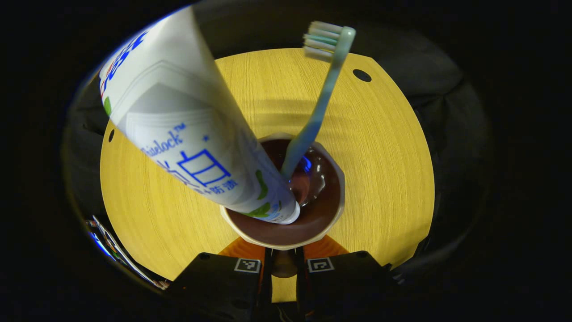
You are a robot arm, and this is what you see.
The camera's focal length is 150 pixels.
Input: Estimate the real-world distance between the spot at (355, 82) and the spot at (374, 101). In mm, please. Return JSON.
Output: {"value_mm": 64}
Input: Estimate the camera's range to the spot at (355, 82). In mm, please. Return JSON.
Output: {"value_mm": 242}
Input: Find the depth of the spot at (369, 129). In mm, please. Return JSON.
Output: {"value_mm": 236}
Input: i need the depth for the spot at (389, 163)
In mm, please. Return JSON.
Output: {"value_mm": 226}
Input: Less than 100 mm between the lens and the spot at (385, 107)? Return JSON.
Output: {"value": false}
